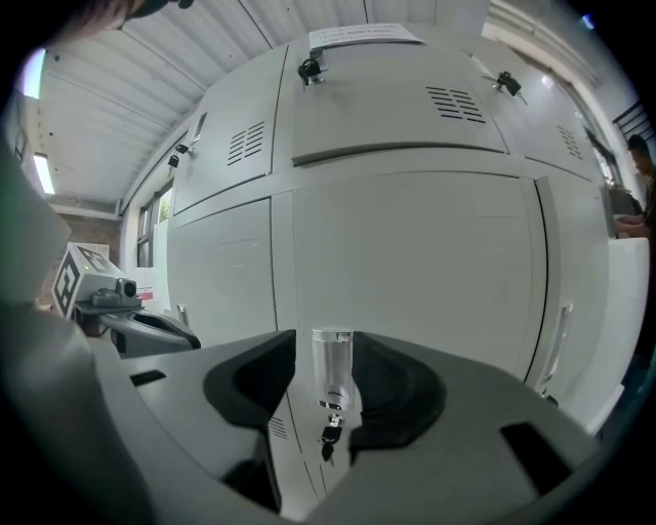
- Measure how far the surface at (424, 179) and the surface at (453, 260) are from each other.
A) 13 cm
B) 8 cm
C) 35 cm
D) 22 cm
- B)
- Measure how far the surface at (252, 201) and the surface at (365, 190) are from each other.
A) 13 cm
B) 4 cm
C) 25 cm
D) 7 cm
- A)
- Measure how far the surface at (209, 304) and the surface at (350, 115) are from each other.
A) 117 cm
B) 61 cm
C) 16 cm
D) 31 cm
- D)
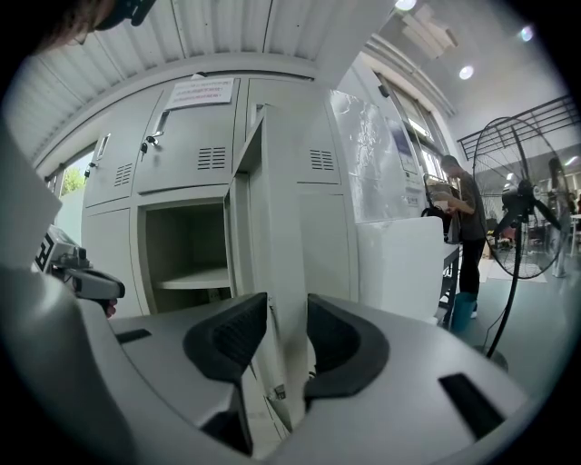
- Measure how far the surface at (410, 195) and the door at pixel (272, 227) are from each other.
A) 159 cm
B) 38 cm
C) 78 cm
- A)
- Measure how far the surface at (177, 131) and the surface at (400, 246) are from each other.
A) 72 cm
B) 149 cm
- A)
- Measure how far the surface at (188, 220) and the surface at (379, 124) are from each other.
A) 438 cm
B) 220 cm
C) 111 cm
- C)
